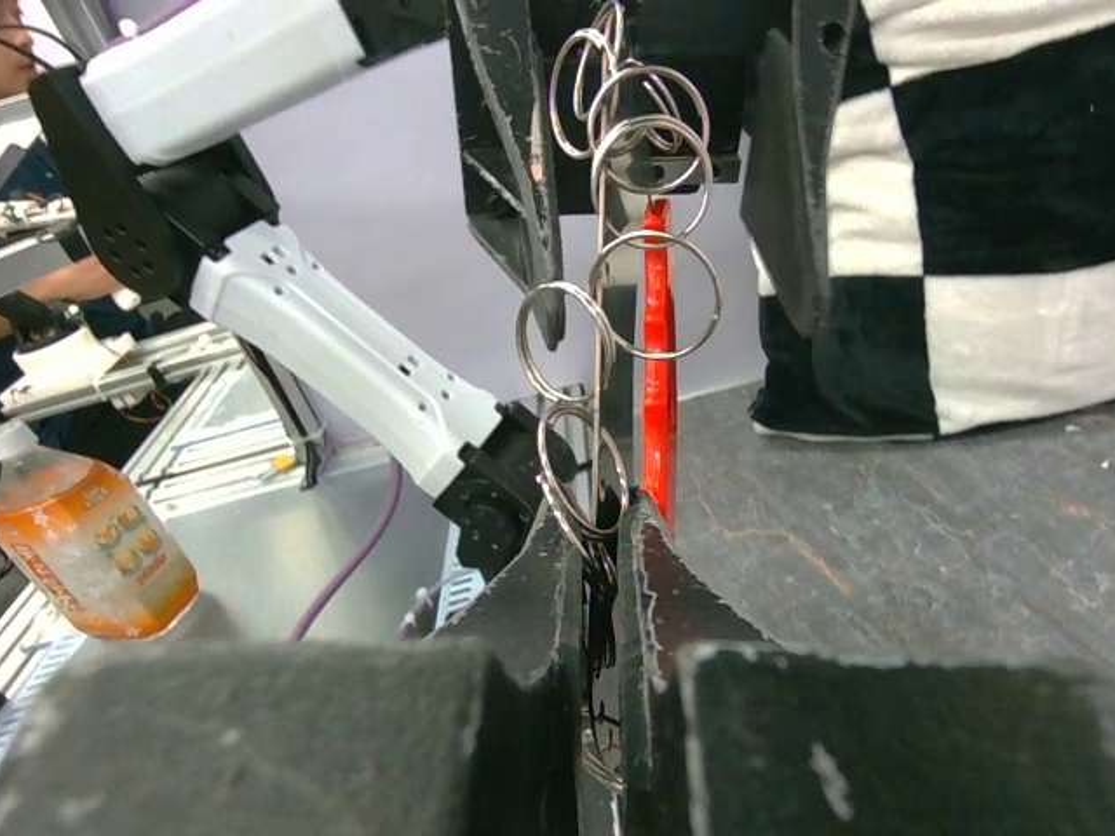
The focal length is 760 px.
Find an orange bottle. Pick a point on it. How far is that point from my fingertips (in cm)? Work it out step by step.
Where the fingertips would meet: pixel (604, 505), depth ≈ 15.0 cm
Orange bottle: pixel (86, 540), depth ≈ 57.3 cm
Ahead = object depth − fingertip depth = 57.3 − 15.0 = 42.3 cm
Right of the fingertips ≈ -40.2 cm
Down from the fingertips ≈ 7.5 cm
Total distance = √(ahead² + right² + down²) = √(42.3² + (-40.2)² + 7.5²) = 58.8 cm
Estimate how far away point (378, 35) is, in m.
0.322
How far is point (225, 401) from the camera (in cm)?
103.5
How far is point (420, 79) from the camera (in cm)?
66.0
